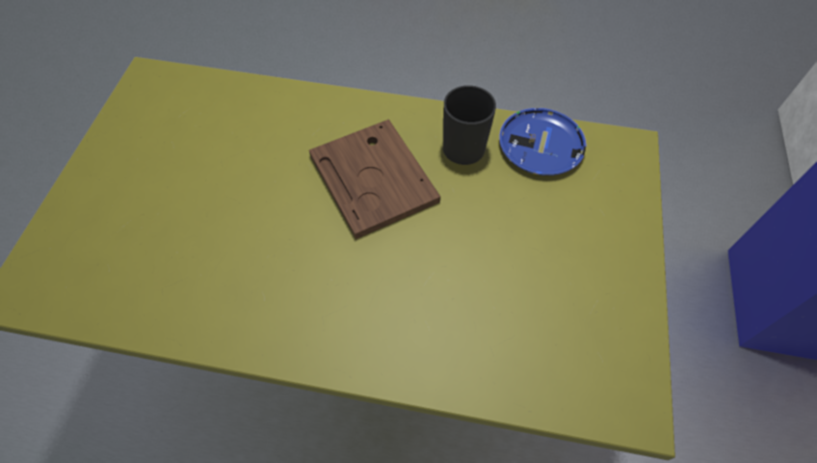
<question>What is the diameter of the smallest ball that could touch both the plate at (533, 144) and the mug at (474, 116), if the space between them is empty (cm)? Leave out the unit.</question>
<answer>2.6</answer>
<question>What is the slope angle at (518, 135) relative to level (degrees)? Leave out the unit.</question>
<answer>0</answer>
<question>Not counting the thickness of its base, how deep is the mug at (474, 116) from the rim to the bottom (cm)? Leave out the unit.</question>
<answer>11.7</answer>
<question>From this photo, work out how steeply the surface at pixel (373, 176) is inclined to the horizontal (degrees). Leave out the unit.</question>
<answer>0</answer>
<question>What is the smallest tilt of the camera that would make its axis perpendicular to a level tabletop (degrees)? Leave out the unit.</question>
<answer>31</answer>
